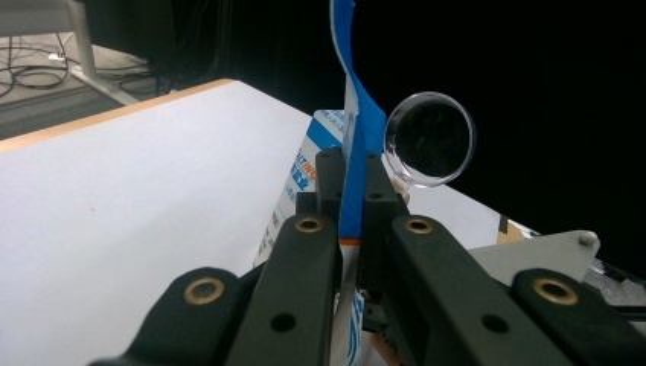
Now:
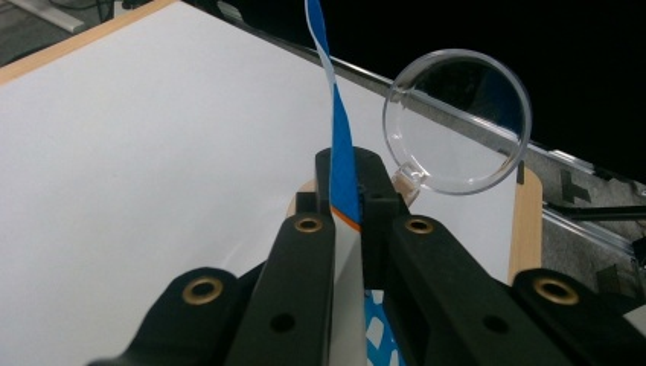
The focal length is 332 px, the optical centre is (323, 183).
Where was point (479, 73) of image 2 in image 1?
[444, 108]
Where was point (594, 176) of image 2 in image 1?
[606, 276]
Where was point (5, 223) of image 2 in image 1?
[105, 199]
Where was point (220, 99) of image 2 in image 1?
[262, 144]
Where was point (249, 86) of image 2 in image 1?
[285, 138]
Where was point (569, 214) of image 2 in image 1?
hidden
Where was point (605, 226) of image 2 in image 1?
hidden
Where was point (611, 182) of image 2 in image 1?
[625, 283]
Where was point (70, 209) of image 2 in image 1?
[149, 198]
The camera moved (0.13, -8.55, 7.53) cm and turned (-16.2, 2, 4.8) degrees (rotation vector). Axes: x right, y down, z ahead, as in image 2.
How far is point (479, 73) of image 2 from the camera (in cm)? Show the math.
In image 1: (444, 108)
Lens distortion: small
With the camera's turn undone = (444, 108) rotated by (16.2, -2, -4.8) degrees = (433, -10)
Disparity in y = -10 - 73 = -83 px
Pixels from centre = -10 - 183 = -193 px
Depth = (focal length * move down - pixels from centre * move ahead) / disparity = (332 * (-8.55) - (-193) * 7.53) / (-83) = (-2838.6 - (-1453.29)) / (-83) = -1385.31 / (-83) = 16.7 cm
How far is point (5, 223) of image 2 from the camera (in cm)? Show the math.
In image 1: (105, 199)
Lens distortion: small
With the camera's turn undone = (105, 199) rotated by (16.2, -2, -4.8) degrees = (82, 123)
Disparity in y = 123 - 223 = -100 px
Pixels from centre = 123 - 183 = -60 px
Depth = (focal length * move down - pixels from centre * move ahead) / disparity = (332 * (-8.55) - (-60) * 7.53) / (-100) = (-2838.6 - (-451.8)) / (-100) = -2386.8 / (-100) = 23.9 cm
